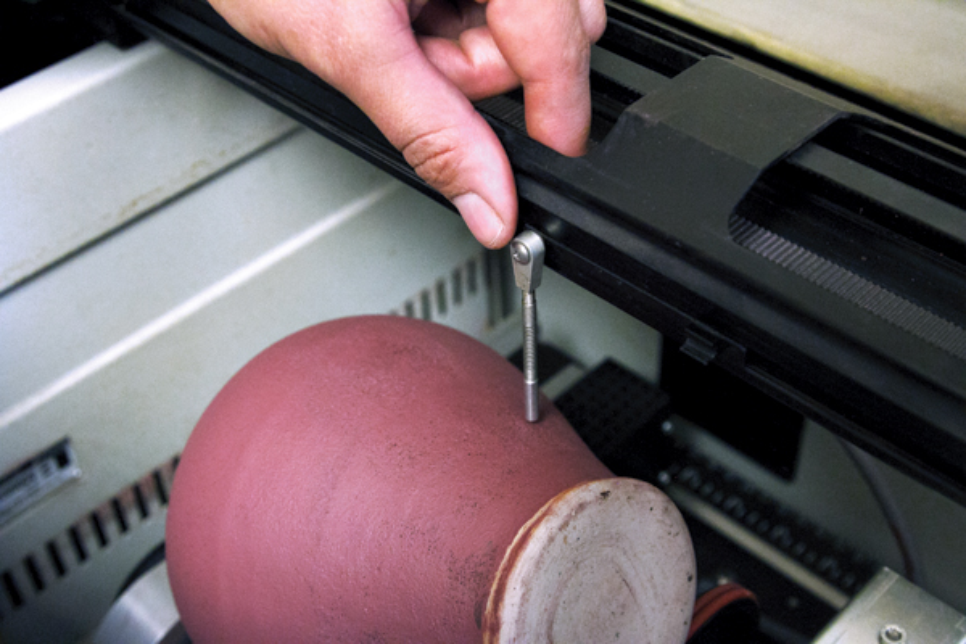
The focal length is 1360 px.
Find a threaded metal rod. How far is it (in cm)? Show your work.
Pixel: (528, 284)
Endpoints: (527, 231), (532, 421)
Size in pixels = √((532 - 527)² + (421 - 231)²) = 190 px
Real size ≈ 5.8 cm
Distance = focal length · real size / size in pixels = 1360 · 5.8 / 190 = 41.5 cm
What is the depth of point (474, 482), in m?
0.42
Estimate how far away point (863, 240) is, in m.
0.39
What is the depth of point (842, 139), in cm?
42.3
